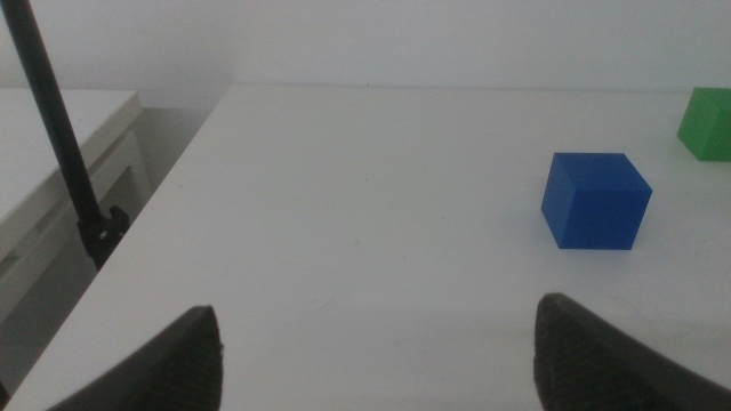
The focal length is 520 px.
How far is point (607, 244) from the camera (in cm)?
36.0
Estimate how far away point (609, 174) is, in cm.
34.9
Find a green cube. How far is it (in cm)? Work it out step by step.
Position in the image: (707, 123)
Opposite edges: (704, 88), (704, 160)
Size in pixels = 160 - 88 = 72 px
True size ≈ 6.6 cm
Distance = focal length × true size / size in pixels = 520 × 6.6 / 72 = 47.7 cm
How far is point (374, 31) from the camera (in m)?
0.586
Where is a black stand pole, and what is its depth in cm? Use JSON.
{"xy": [57, 136], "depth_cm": 41.4}
